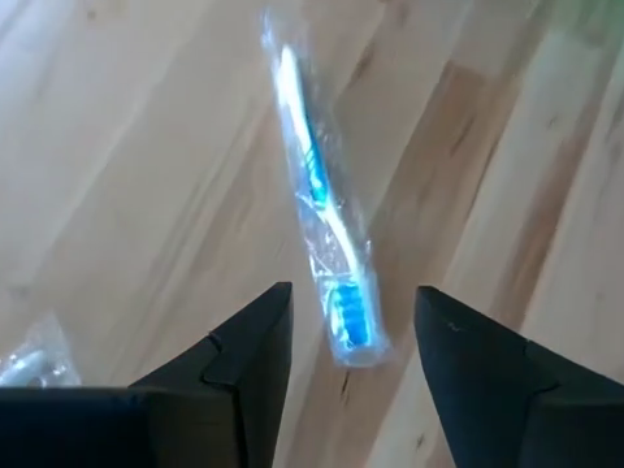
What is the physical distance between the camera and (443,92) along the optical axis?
0.231 m

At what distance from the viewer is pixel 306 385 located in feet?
0.636

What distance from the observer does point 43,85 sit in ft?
0.735

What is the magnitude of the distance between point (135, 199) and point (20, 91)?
8.9 centimetres

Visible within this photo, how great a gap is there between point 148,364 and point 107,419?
6.89 inches

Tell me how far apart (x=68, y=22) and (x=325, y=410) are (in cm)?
24.6

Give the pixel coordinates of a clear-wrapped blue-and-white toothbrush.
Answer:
(321, 222)

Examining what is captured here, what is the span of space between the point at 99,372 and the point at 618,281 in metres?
0.256

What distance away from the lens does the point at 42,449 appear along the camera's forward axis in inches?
1.42

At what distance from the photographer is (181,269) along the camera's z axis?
0.204 meters

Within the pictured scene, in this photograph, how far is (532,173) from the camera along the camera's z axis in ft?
0.727

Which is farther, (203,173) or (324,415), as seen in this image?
(203,173)

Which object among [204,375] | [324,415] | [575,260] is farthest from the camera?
[575,260]

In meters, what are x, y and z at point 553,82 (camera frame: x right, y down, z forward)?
(0.136, -0.085, 0.234)

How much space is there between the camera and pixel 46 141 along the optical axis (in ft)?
0.712

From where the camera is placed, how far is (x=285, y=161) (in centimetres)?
21.7

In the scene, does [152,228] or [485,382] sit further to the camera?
[152,228]

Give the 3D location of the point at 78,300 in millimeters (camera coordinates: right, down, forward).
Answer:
(-110, 32, 199)
